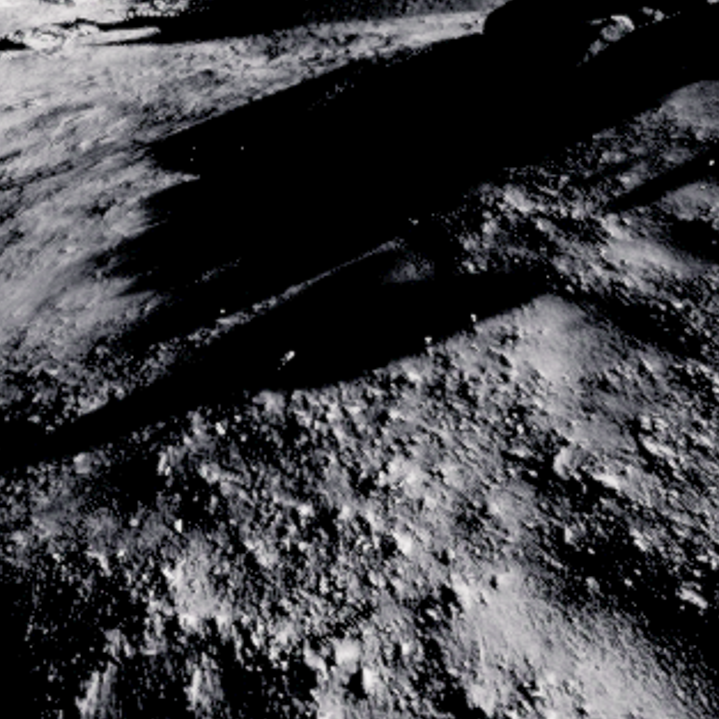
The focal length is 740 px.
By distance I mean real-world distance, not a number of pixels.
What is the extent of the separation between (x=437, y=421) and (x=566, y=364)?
0.90m

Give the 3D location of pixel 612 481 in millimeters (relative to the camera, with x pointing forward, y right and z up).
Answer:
(3496, 1261, -606)

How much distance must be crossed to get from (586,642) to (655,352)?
2.04 metres

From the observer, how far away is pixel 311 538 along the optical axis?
3.51 m

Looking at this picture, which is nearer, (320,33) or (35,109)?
(35,109)

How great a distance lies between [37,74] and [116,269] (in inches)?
1186

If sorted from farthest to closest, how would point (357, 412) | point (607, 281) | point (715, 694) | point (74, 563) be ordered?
1. point (607, 281)
2. point (357, 412)
3. point (74, 563)
4. point (715, 694)

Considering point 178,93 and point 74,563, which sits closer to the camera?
point 74,563

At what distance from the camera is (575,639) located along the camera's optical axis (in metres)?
2.86

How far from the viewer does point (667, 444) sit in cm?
364

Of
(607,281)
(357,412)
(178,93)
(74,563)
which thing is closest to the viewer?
(74,563)

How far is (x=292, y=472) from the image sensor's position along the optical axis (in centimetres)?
389

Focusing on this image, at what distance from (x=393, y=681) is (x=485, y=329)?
95.2 inches

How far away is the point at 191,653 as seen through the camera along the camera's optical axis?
3125mm

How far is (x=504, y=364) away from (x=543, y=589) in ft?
5.28

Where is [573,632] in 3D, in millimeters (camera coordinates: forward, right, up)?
(2888, 879, -1120)

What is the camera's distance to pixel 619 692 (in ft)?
8.72

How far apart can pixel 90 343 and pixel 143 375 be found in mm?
1084

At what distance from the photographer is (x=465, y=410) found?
161 inches

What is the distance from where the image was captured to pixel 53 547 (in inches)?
148

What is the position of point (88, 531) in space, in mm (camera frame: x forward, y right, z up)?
(3768, -1277, -836)

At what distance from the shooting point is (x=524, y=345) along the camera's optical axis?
4.48m

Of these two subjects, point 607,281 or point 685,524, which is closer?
point 685,524
